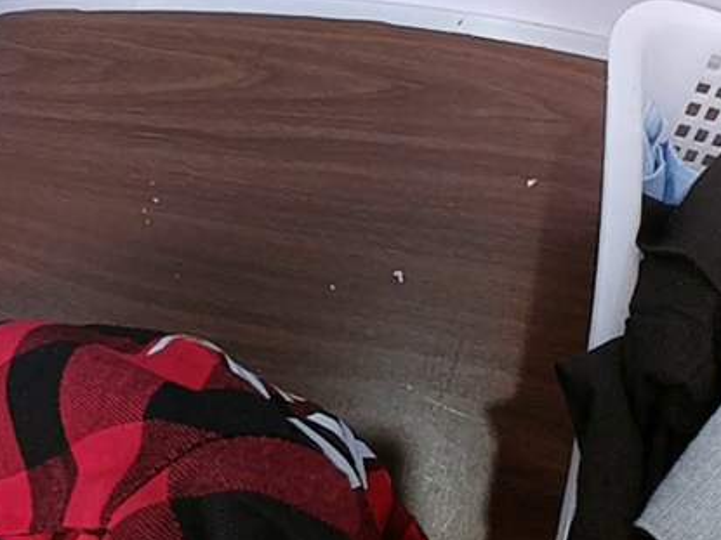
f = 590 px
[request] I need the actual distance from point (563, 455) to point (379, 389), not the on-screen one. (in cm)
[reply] Measured point to point, point (563, 455) and point (379, 389) are 9 cm apart.
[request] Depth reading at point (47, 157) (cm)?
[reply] The photo places point (47, 157) at a depth of 32 cm.
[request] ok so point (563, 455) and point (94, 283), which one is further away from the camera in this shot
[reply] Comparing point (563, 455) with point (94, 283), the object at greater depth is point (94, 283).
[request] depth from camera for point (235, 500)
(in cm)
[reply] Along the camera's viewing axis, point (235, 500) is 12 cm out.
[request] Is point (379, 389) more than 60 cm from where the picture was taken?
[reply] Nope.
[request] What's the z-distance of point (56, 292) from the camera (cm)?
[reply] Point (56, 292) appears at a camera distance of 29 cm.
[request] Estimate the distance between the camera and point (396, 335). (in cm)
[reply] The camera sees point (396, 335) at a depth of 27 cm.
